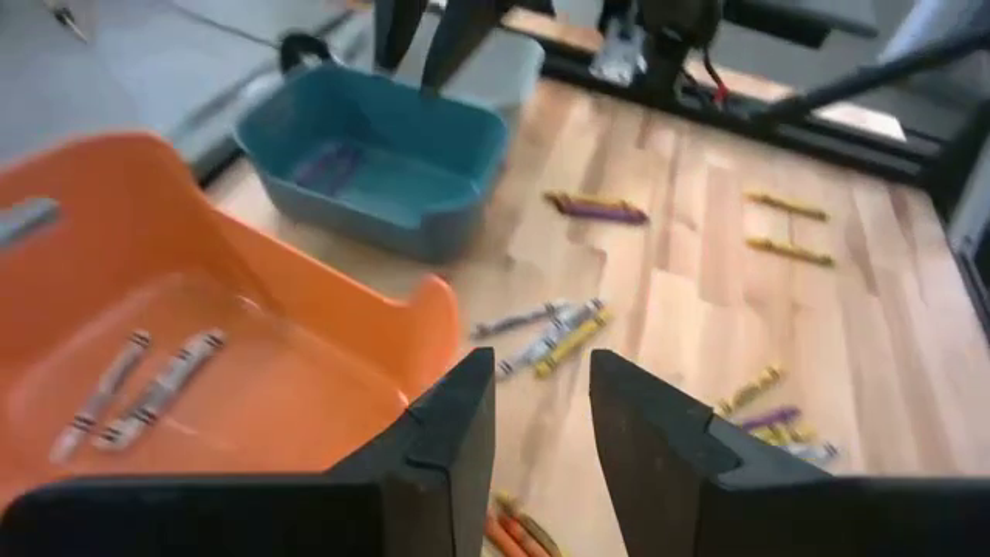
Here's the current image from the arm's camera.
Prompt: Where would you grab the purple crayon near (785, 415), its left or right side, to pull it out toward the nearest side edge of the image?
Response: Right.

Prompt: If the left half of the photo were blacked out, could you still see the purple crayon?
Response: Yes.

